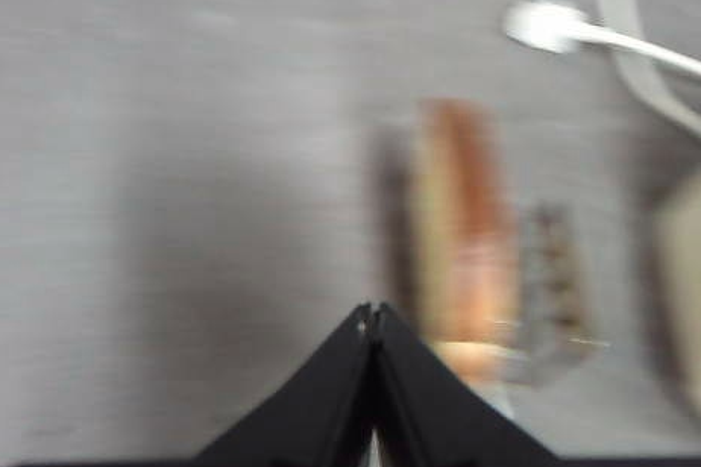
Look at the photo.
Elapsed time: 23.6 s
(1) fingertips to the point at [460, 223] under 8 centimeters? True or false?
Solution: false
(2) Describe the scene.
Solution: A blurry view looks down on a grey surface, with a dark gripper at the bottom edge. Right of centre lies a long reddish-brown and yellowish object, with a smaller brownish item beside it. A white cord-like object is at the top right, and part of a pale object shows at the right edge.
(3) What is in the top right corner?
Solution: It is a white cable or cord with a rounded white end, next to a wider pale strip.
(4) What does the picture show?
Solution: A dark gripper is over a grey surface holding a long reddish-brown and yellowish object, a smaller brownish item and a white cord-like object, all blurred.
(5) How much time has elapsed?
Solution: 23.6 seconds
